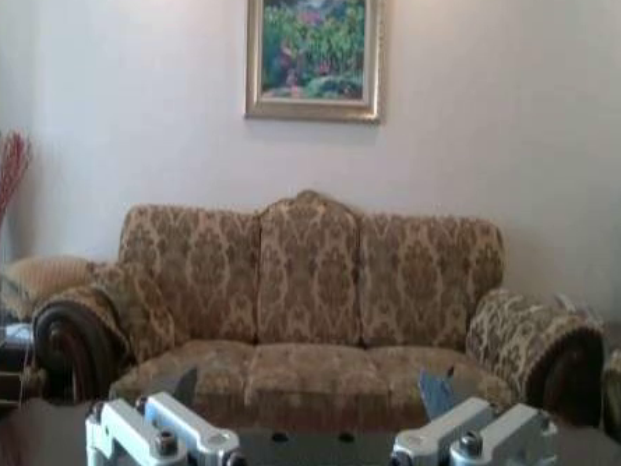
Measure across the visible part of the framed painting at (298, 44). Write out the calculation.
True span: about 79.4 cm
Edge pixels: (248, 43), (381, 48)
Apparent span = sqrt((381 - 248)^2 + (48 - 43)^2) = 133 px
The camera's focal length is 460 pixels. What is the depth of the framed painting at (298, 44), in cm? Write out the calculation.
Depth = focal length * true span / apparent span = 460 * 79.4 / 133 = 274.6 cm
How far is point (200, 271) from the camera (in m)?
2.40
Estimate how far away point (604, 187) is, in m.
2.69
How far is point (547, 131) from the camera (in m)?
2.69
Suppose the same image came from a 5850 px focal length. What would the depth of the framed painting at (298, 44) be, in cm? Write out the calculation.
Depth = focal length * true span / apparent span = 5850 * 79.4 / 133 = 3492.4 cm
